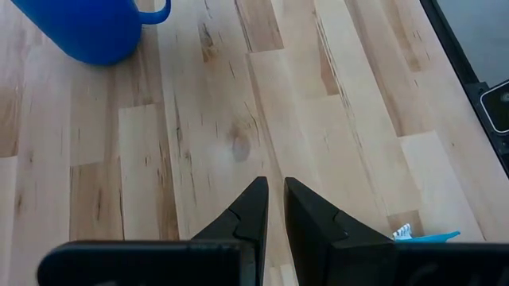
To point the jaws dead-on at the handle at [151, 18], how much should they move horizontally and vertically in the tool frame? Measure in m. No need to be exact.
left: 0.12 m, up: 0.09 m
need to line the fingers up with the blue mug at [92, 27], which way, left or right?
left
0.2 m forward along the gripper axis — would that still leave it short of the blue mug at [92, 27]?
no
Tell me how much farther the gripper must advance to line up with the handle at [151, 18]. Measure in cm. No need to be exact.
19 cm
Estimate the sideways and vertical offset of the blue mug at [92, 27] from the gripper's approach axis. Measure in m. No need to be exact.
left: 0.15 m, up: 0.07 m
